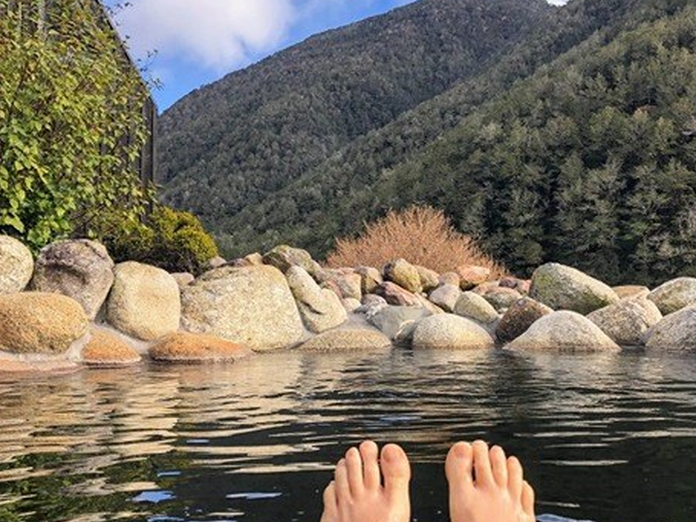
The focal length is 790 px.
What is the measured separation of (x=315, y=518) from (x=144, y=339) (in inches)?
246

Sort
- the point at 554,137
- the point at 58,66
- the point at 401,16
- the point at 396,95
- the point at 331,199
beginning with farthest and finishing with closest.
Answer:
the point at 401,16, the point at 396,95, the point at 331,199, the point at 554,137, the point at 58,66

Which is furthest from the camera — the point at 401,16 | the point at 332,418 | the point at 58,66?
the point at 401,16

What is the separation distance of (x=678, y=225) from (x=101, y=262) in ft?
62.7

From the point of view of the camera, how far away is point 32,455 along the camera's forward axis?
3.26 meters

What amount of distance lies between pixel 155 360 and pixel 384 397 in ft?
11.6

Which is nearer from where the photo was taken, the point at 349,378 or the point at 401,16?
the point at 349,378

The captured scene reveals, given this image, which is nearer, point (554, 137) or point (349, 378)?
point (349, 378)

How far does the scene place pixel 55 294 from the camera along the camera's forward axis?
24.4 ft

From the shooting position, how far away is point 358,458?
2.18 m

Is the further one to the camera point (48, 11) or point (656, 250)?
point (656, 250)

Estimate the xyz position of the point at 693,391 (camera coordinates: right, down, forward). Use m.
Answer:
(2.40, 0.90, 5.36)

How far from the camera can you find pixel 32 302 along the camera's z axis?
23.2 ft

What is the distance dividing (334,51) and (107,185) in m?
53.7

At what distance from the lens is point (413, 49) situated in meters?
61.6

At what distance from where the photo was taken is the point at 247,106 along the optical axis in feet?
173

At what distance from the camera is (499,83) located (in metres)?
43.9

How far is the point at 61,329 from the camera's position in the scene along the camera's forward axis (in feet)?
23.4

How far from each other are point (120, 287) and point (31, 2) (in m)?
3.79

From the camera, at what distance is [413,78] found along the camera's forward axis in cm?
5844

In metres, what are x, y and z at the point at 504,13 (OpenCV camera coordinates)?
(13.78, -21.88, 68.89)

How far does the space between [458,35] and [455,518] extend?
217 feet

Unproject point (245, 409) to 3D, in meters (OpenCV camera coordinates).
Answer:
(-0.59, 0.86, 4.59)
